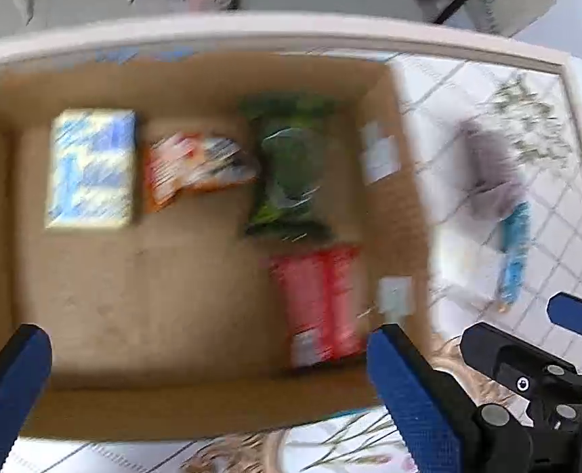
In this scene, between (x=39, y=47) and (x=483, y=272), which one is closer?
(x=39, y=47)

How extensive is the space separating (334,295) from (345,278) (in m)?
0.017

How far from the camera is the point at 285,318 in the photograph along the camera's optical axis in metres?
0.372

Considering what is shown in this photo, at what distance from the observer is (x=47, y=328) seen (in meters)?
0.312

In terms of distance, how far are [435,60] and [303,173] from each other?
261 mm

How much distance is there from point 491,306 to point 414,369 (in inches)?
16.24

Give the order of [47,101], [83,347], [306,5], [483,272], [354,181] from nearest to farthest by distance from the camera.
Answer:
1. [47,101]
2. [83,347]
3. [354,181]
4. [483,272]
5. [306,5]

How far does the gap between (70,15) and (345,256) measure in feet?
3.959

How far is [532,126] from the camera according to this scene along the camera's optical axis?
49.7 centimetres

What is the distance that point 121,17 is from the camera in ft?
3.508

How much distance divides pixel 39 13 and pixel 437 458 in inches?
56.62

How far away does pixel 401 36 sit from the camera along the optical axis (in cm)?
44.3

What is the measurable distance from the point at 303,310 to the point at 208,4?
102.3 centimetres

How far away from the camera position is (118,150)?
0.984 ft

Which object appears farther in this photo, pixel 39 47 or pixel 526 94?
pixel 526 94

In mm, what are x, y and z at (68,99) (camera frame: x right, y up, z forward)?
(-177, 110, 286)

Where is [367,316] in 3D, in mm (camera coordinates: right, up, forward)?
(74, -75, 386)

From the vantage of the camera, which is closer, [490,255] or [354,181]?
[354,181]

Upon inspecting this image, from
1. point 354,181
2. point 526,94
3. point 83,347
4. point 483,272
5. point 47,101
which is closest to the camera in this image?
point 47,101

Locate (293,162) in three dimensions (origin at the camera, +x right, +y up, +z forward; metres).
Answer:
(0.003, 0.060, 0.337)

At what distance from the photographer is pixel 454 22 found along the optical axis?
119.7 centimetres

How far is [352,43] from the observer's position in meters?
0.425

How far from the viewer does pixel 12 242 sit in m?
0.309
